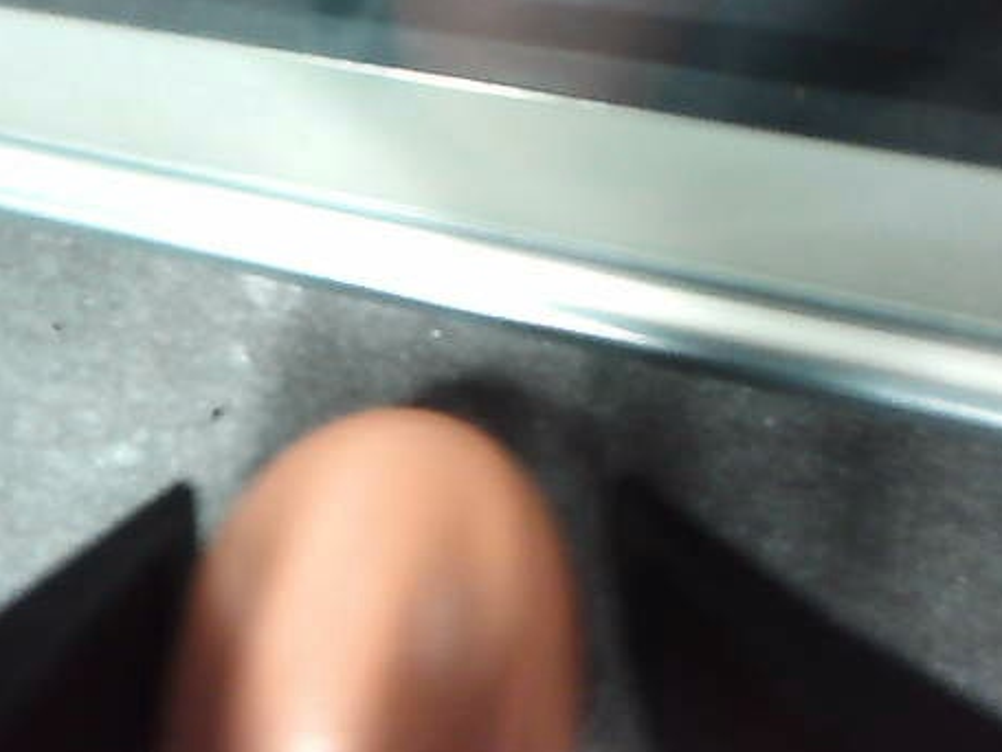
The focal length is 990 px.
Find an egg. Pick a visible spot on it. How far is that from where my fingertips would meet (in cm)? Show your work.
Where the fingertips would meet: at (407, 509), depth: about 12.3 cm
Egg: at (379, 649), depth: about 8.3 cm
Forward = object depth - fingertip depth = 8.3 - 12.3 = -4.0 cm
Right of the fingertips: about -0.3 cm
Down from the fingertips: about 0.2 cm
Total distance = sqrt(forward^2 + right^2 + down^2) = sqrt((-4.0)^2 + (-0.3)^2 + 0.2^2) = 4.0 cm
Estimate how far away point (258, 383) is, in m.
0.131
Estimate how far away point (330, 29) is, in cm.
14.2
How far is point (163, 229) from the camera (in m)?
0.110
